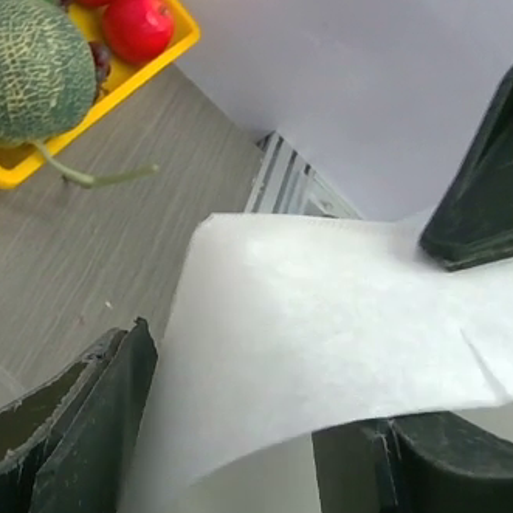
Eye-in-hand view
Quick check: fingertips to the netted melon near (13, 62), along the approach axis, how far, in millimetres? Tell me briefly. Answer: The along-axis distance from the fingertips to the netted melon near (13, 62) works out to 302mm.
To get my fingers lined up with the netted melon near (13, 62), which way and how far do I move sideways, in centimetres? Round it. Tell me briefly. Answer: Measured left/right from the fingertips, the netted melon near (13, 62) sits 15cm left.
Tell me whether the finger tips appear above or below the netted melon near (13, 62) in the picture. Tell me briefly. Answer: In the picture, the finger tips are below the netted melon near (13, 62).
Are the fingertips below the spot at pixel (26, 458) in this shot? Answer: No.
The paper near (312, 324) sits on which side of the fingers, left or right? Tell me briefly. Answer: Relative to the gripper, the paper near (312, 324) is on the right.
